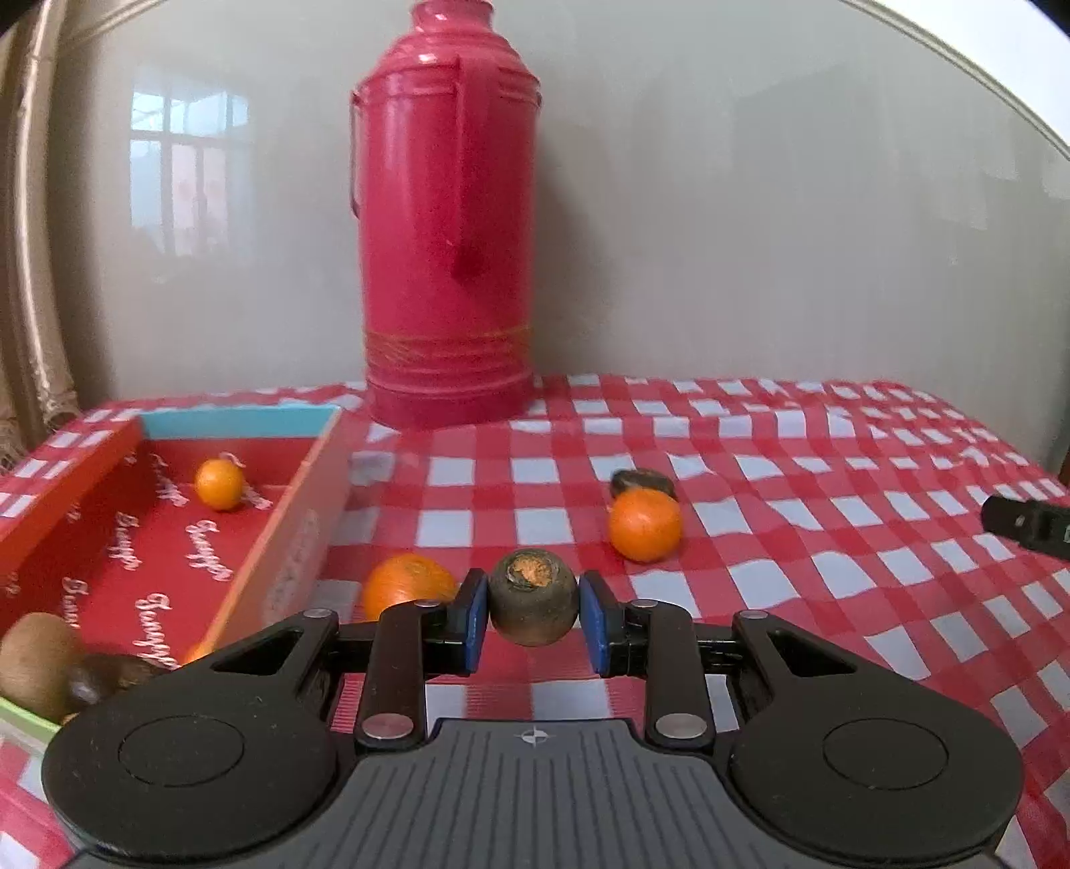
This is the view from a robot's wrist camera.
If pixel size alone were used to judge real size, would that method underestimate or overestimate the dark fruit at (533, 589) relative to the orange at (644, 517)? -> Overestimate.
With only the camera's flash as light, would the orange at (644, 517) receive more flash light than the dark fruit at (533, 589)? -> No.
